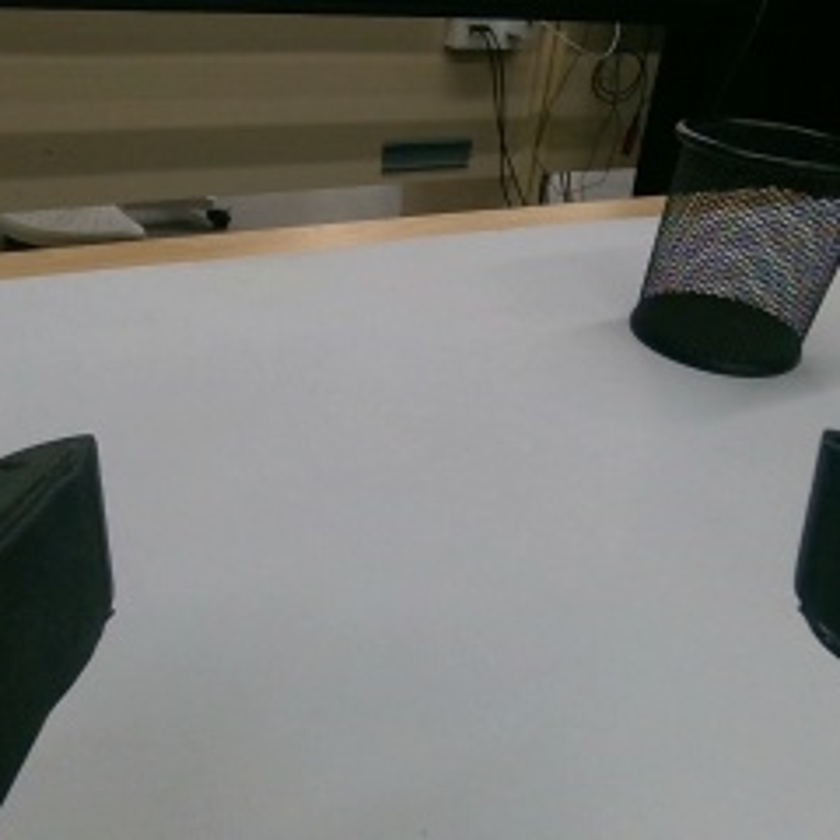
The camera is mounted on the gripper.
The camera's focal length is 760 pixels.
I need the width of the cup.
~7.6 cm.

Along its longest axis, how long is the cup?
~12.2 cm.

